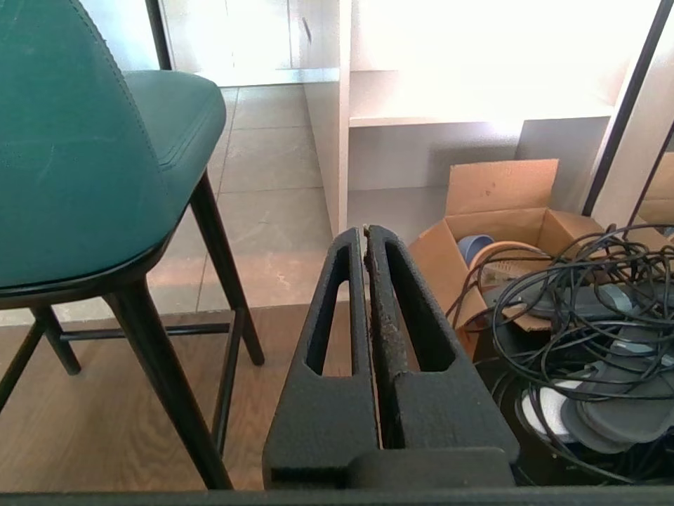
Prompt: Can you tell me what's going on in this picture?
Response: A black two-fingered gripper points into a room with a teal seat on dark legs to the left, pale shelving behind, and an open cardboard box beside a tangle of black cables to the right.

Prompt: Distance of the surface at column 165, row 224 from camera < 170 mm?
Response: no

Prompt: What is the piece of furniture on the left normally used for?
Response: sitting on

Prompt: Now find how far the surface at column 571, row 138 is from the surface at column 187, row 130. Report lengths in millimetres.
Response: approximately 918 mm

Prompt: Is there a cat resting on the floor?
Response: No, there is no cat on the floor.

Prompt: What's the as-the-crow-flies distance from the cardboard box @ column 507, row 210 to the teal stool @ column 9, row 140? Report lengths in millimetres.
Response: approximately 962 mm

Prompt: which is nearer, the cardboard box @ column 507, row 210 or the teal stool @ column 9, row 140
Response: the teal stool

